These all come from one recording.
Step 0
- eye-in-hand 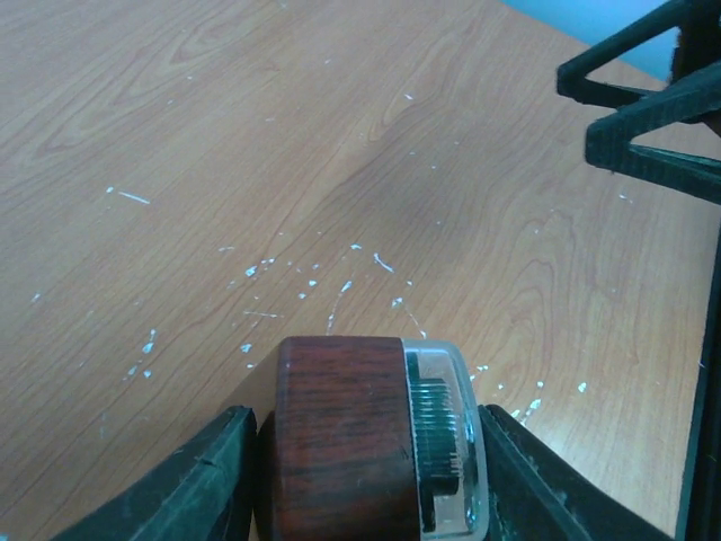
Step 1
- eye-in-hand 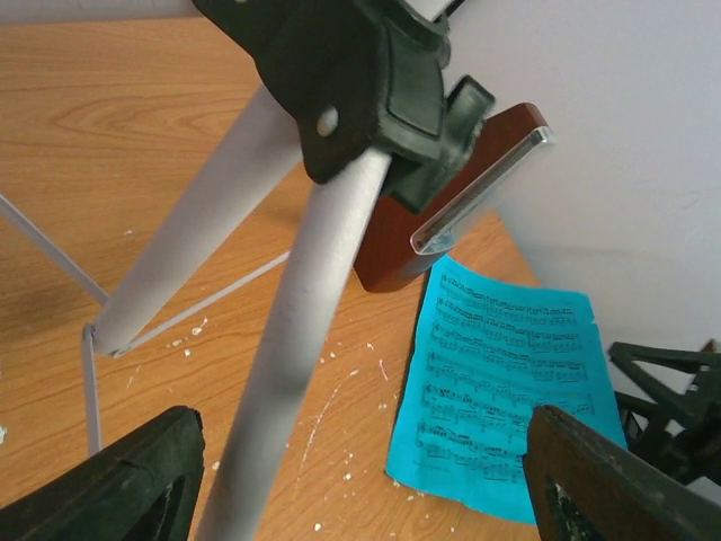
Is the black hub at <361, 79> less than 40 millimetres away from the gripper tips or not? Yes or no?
No
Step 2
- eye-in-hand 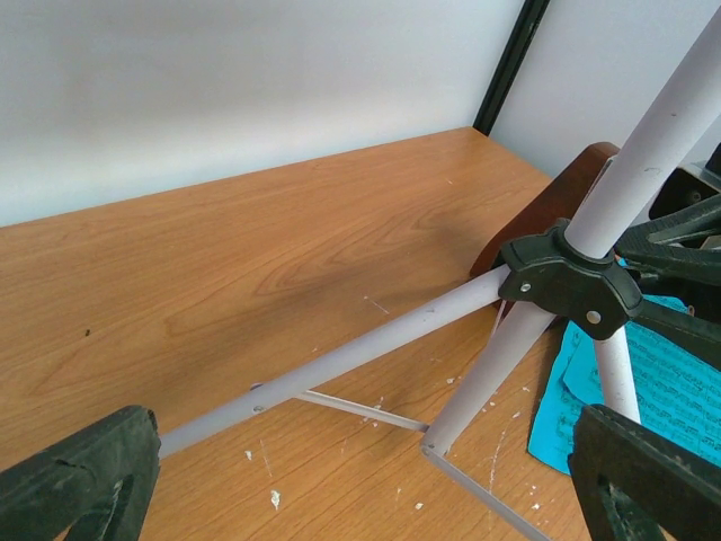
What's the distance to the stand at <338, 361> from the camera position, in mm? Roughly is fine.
216
